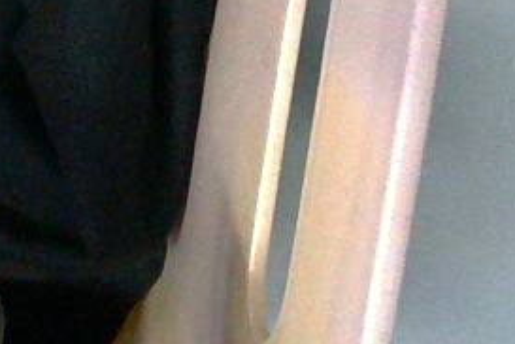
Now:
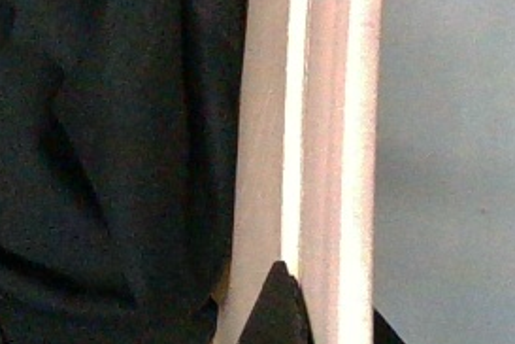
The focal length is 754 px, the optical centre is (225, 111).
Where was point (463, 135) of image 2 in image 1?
[510, 251]
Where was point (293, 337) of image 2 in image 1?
on the gripper
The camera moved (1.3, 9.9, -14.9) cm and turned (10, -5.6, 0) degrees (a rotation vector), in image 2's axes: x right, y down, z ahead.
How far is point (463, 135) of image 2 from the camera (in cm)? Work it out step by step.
Same point in image 1: (510, 251)
Lens distortion: small
With the camera's turn undone = (510, 251) rotated by (-10, 5.6, 0) degrees = (615, 403)
Parallax in y = 403 - 135 = 268 px
Pixels from centre = 403 - 111 = 292 px
Depth = (focal length × move down - pixels from centre × move ahead) / parallax = (754 × 9.9 - 292 × (-14.9)) / 268 = (7464.6 - (-4350.8)) / 268 = 11815.4 / 268 = 44.1 cm
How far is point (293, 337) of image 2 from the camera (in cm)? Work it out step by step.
Same point in image 1: it moves with the camera, so can't triangulate
Depth ≈ 7.9 cm
